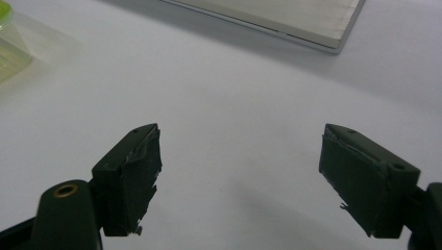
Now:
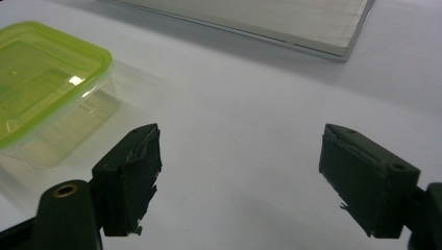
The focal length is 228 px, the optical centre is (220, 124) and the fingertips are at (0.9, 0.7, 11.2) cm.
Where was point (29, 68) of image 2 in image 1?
out of view
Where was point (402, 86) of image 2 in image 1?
[395, 82]
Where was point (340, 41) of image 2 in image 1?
[333, 32]
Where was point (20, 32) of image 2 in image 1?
out of view
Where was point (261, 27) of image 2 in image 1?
[253, 15]
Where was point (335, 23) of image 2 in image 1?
[328, 14]
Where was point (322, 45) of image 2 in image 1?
[315, 36]
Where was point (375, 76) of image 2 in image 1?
[367, 70]
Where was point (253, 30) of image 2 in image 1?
[245, 18]
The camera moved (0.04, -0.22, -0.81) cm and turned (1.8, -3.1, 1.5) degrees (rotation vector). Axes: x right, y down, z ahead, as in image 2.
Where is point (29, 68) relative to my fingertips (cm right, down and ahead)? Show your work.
Same point in image 1: out of view, so can't triangulate
Depth ≈ 22.4 cm
Right of the camera ≈ -19.0 cm
Down from the camera ≈ -5.6 cm
Offset = (right, down, depth) - fingertips = (-19.0, -5.6, 22.4) - (0.9, 0.7, 11.2) = (-19.9, -6.3, 11.2) cm
Between the fingers? no
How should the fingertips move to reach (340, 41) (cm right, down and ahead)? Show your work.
Same point in image 1: (333, 32)
Lens distortion: small
With the camera's turn undone = (333, 32) rotated by (-1.8, 3.1, -1.5) degrees = (345, 35)
Shift in y = 35 - 41 = -6 px, too small to triangulate
Depth ≈ 22.1 cm
Right of the camera ≈ 11.7 cm
Down from the camera ≈ -8.2 cm
Offset = (right, down, depth) - fingertips = (11.7, -8.2, 22.1) - (0.9, 0.7, 11.2) = (10.8, -8.9, 10.9) cm
Between the fingers? no
